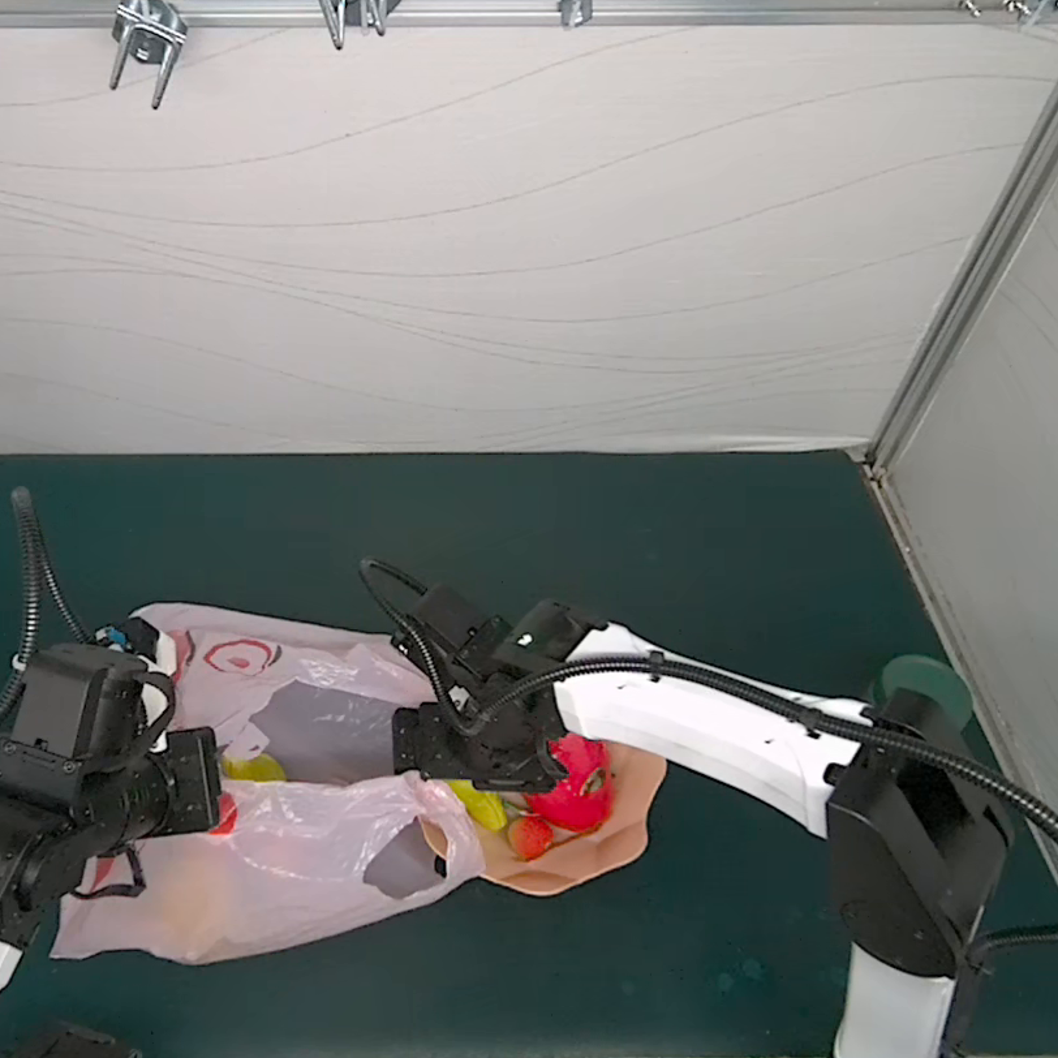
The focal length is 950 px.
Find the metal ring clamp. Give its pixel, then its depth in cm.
(576, 3), 80.2 cm
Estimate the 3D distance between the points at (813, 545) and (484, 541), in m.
0.405
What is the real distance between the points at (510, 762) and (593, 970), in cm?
24.0
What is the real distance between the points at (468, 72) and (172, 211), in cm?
33.6
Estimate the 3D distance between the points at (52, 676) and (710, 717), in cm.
37.2
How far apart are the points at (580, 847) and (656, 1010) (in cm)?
14.6
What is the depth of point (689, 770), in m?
0.567
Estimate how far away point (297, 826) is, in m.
0.725
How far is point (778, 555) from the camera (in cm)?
115.6
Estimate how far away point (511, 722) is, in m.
0.633
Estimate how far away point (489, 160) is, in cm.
96.5
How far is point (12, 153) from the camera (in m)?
0.962
